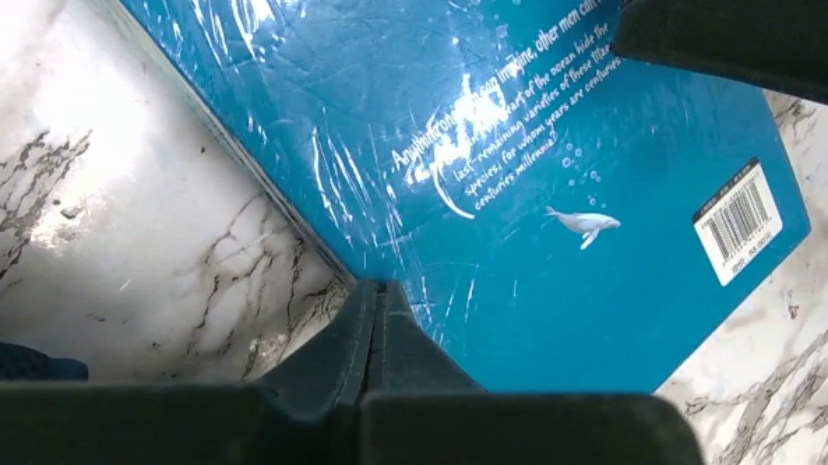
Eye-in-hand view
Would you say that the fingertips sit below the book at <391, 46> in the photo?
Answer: yes
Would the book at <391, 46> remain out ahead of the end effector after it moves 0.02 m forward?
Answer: yes
